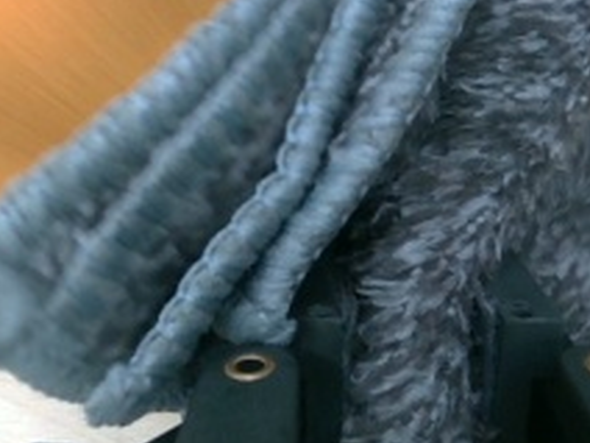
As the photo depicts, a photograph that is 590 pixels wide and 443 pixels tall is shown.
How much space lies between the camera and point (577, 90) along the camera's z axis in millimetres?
85

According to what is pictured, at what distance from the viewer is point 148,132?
0.074 meters

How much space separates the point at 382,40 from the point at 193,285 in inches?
1.58

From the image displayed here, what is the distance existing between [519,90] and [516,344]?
36mm

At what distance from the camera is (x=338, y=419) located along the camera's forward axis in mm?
73

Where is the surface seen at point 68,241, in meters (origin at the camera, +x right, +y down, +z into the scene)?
(-0.027, 0.002, 0.075)

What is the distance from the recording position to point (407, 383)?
74 mm

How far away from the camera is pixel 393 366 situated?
75 millimetres

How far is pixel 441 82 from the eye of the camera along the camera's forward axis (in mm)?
85

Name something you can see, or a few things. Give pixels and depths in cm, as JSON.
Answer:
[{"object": "fuzzy blue-grey cloth", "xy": [449, 176], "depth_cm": 8.3}]

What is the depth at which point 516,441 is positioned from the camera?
74 mm

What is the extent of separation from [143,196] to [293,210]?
0.061 feet

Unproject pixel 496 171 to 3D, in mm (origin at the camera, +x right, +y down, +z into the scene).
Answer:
(28, -7, 82)

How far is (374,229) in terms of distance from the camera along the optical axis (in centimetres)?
8.4
